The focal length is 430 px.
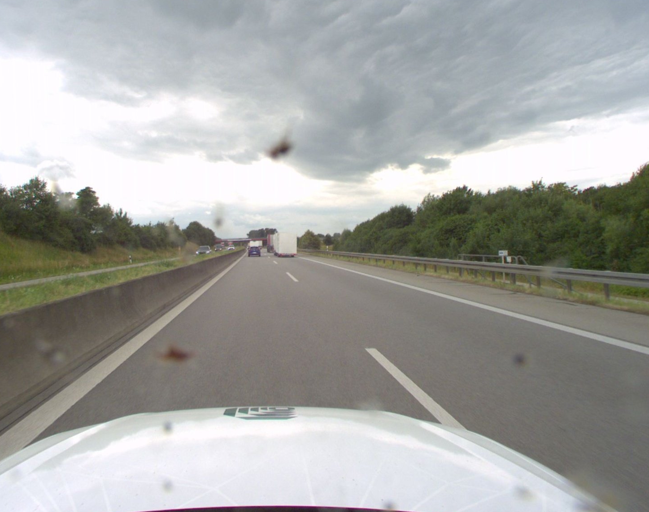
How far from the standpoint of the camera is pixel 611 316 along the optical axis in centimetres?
964

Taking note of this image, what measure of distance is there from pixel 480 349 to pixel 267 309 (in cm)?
494

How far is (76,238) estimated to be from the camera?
4925cm

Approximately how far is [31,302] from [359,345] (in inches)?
183

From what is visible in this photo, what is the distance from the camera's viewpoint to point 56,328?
5020mm

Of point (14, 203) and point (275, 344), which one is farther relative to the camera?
point (14, 203)

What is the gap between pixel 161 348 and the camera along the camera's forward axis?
6.13m

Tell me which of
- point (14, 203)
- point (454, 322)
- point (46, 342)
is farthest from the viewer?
point (14, 203)

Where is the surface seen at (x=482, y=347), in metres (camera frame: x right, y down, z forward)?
(2.15, 1.27, 6.65)

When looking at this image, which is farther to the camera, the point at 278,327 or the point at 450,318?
the point at 450,318

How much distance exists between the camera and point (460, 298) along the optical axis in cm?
1246

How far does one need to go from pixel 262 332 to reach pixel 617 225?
3552cm

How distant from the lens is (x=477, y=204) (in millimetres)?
75459

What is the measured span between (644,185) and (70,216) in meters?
55.1

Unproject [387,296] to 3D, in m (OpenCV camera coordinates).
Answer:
(1.64, 1.12, 12.81)

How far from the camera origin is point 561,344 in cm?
696

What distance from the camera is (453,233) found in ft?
207

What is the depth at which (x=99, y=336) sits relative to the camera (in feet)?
20.0

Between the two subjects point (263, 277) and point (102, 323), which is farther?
point (263, 277)

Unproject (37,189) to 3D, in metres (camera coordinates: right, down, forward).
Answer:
(-30.61, -7.00, 41.76)

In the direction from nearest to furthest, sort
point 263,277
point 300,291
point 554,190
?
point 300,291
point 263,277
point 554,190

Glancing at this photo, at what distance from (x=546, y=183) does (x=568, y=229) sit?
1687cm

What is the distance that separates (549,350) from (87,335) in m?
6.42
